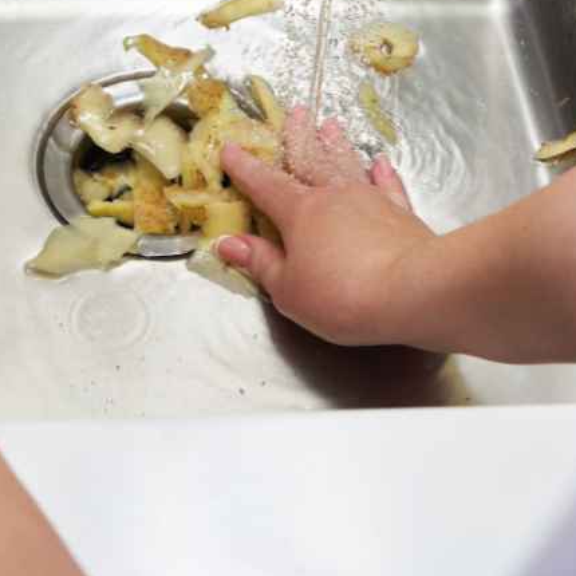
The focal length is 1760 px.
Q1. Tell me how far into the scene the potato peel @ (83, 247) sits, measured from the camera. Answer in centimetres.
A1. roughly 93.1 cm

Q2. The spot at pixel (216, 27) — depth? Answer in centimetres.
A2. roughly 103.2 cm

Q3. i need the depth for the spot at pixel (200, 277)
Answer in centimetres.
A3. roughly 92.7 cm

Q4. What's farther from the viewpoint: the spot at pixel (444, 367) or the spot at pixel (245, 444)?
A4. the spot at pixel (444, 367)

